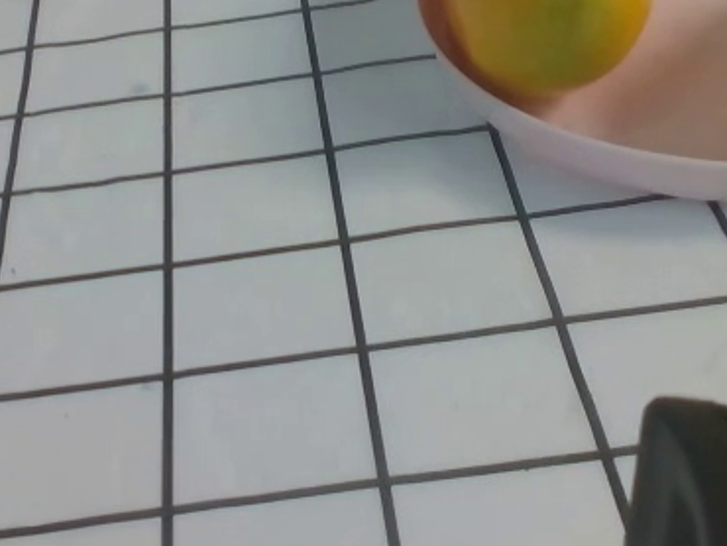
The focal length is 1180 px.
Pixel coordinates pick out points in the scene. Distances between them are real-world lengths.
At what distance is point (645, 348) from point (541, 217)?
53 mm

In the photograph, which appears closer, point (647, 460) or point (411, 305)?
point (647, 460)

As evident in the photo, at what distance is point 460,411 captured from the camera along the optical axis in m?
0.281

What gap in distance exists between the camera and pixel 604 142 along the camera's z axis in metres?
0.313

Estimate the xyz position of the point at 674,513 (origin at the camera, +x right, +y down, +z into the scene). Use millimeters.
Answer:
(25, 19, 100)

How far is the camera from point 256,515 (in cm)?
26.6

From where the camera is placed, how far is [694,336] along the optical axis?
0.955 ft

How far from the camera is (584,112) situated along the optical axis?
351 millimetres

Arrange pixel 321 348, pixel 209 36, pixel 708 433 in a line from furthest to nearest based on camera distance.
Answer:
1. pixel 209 36
2. pixel 321 348
3. pixel 708 433

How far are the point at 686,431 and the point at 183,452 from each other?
191 millimetres

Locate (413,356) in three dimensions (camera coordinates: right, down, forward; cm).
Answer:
(1.2, 2.1, 29.5)

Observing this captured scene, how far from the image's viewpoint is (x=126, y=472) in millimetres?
278

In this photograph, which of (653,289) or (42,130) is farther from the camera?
(42,130)

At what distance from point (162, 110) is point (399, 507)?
17.5 cm

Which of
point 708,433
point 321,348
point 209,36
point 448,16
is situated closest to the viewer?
point 708,433

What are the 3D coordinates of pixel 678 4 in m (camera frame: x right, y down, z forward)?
(0.100, -0.086, 0.388)

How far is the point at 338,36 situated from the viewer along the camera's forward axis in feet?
1.327

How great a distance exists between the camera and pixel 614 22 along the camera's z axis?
1.031 feet

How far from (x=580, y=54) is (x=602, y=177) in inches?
1.34

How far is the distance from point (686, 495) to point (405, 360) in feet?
0.656

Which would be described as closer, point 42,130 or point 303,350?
point 303,350

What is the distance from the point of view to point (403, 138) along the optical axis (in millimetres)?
359

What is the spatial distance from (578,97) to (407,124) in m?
0.051
